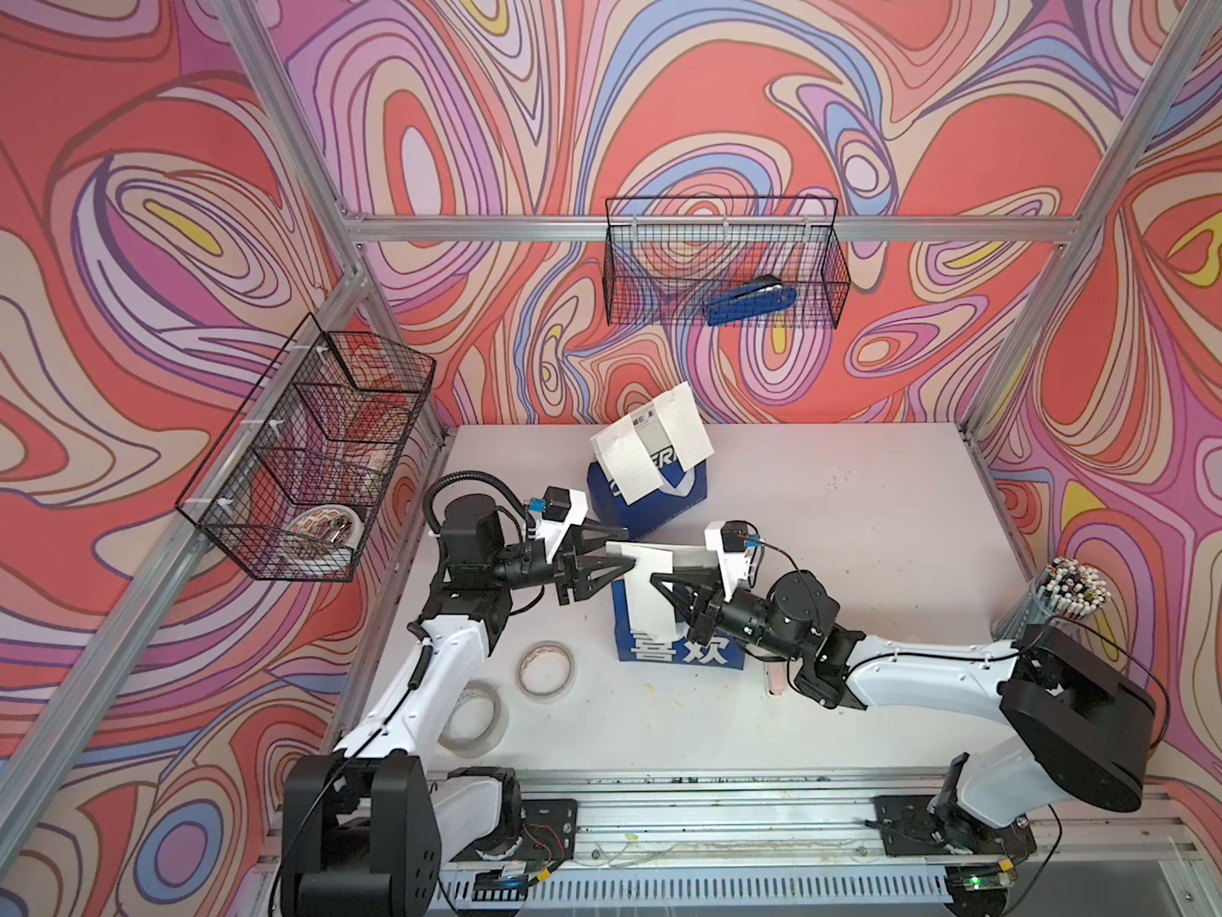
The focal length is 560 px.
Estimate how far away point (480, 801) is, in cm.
61.0
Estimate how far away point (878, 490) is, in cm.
112.3
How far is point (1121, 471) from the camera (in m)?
0.839
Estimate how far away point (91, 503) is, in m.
0.533
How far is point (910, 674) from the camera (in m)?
0.552
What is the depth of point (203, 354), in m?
0.656
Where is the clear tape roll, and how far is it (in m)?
(477, 720), 0.835 m
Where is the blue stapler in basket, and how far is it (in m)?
(767, 293), 0.903 m
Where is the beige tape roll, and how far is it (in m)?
(546, 671), 0.890 m
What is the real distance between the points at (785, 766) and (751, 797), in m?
0.065
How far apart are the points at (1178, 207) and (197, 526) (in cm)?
126.1
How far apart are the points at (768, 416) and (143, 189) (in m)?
1.022
